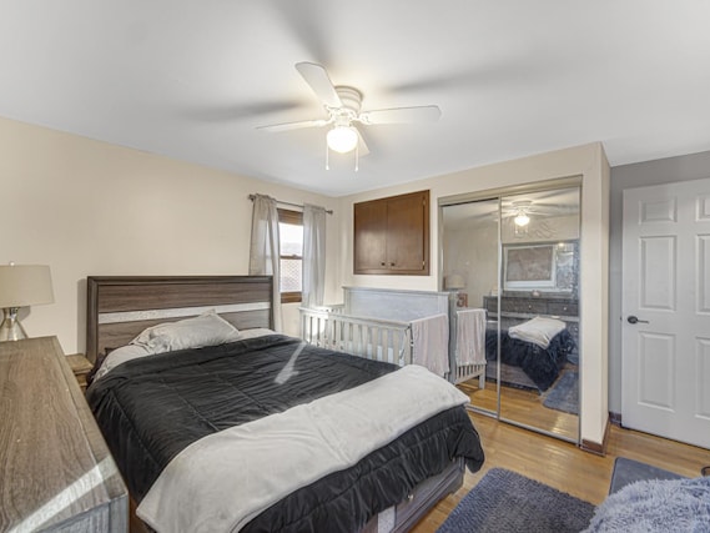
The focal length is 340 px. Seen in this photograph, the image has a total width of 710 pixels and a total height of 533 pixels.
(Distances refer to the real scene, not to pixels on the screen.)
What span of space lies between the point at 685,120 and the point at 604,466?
2.44 meters

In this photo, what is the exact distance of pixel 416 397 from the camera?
6.06 ft

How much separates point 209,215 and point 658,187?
402 cm

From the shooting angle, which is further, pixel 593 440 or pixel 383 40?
pixel 593 440

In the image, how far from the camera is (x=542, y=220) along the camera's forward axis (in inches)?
117

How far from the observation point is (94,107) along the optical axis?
206 cm

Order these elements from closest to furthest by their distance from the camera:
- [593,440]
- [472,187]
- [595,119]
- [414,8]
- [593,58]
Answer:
[414,8] → [593,58] → [595,119] → [593,440] → [472,187]

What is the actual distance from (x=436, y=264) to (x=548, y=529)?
2.28m

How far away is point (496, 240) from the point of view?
3.30 metres

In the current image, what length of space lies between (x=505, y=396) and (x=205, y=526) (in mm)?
2921

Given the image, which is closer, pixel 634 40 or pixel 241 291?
pixel 634 40

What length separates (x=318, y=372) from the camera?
2.29 metres

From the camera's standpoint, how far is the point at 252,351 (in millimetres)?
2766

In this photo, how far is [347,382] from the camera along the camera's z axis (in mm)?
2095

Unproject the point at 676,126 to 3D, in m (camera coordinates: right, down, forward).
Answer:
(2.19, -0.95, 2.33)

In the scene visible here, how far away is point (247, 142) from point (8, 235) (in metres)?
1.72

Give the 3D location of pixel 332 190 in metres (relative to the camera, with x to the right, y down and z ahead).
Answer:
(-0.28, -0.95, 4.19)

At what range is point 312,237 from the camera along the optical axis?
13.4 ft

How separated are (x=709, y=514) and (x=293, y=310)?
3.47m

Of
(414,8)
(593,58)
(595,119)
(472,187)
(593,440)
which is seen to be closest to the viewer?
(414,8)

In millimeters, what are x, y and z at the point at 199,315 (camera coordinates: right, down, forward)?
(-1423, 442, 3031)

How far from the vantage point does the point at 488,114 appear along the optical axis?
7.06ft

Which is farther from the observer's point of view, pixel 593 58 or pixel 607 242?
pixel 607 242
